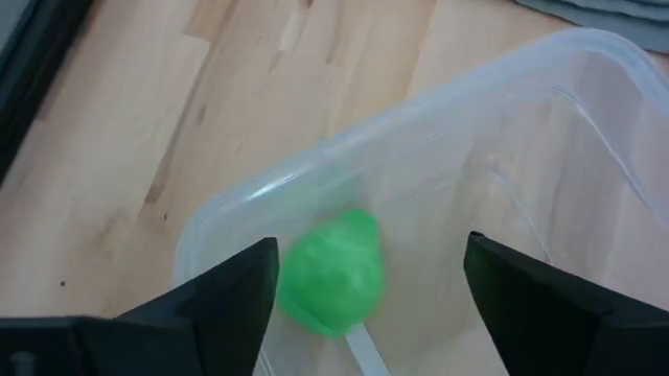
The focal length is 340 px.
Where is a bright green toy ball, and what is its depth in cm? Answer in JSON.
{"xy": [329, 274], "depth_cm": 14.7}
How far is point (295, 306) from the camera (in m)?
0.16
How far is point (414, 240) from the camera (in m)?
0.19
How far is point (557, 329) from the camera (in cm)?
6.6
